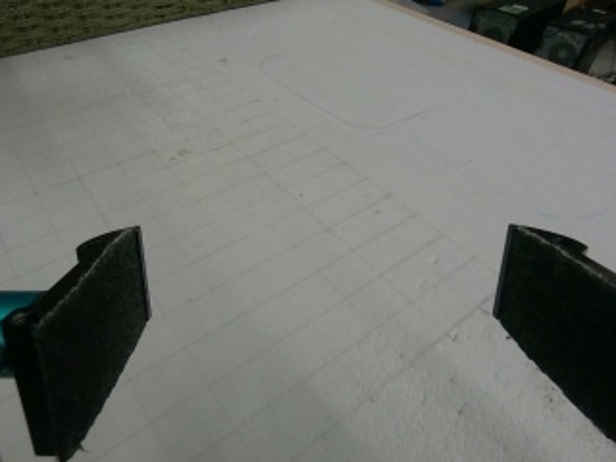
[request] Give the depth of the surface at (615, 195) relative to the camera.
[reply] 26.9 cm
[request] camera to the surface at (216, 335) longer than camera to the surface at (590, 401)?
[reply] yes
[request] What is the direct line distance between the surface at (590, 401) and the surface at (249, 320)?
[reply] 13.4 cm
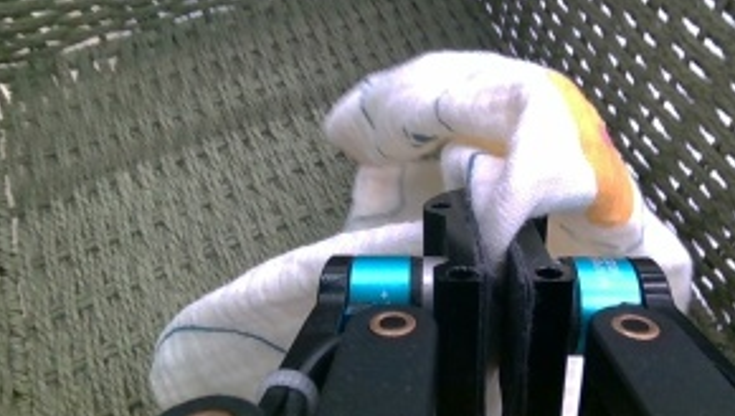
[request] Give the depth of the surface at (604, 110) relative to the camera.
[reply] 22.3 cm
[request] camera to the surface at (173, 19) longer than camera to the surface at (320, 209)?
[reply] yes
[request] What is the direct line distance between the surface at (290, 206) and the surface at (173, 19)?
[reply] 13.3 cm
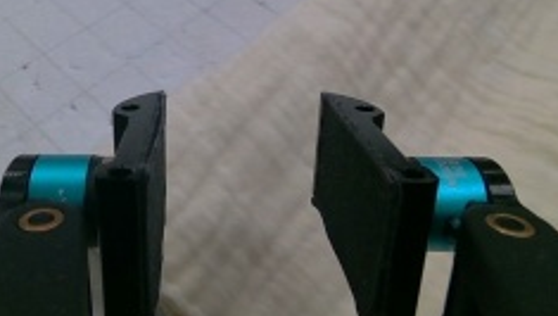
[request] Give the depth of the surface at (419, 198) relative to the camera.
[reply] 7.7 cm
[request] camera to the surface at (445, 191) longer than camera to the surface at (267, 41)?
[reply] no
[request] What is the direct line distance between the surface at (319, 74) and the surface at (483, 70)?
[reply] 6.4 cm
